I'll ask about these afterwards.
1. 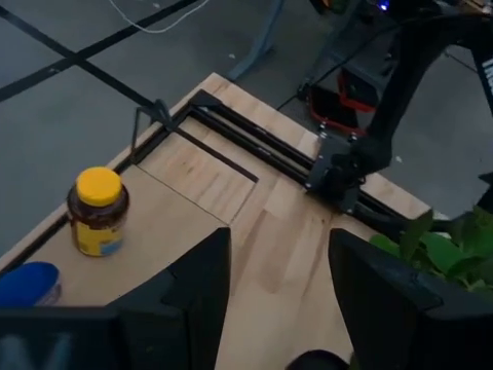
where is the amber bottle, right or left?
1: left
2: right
1
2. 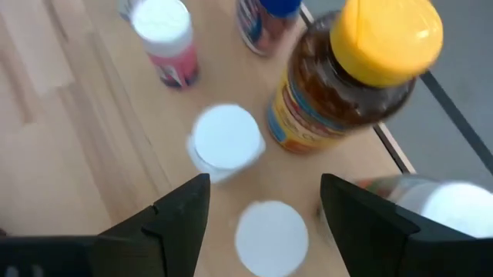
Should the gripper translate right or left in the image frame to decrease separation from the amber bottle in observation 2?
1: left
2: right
2
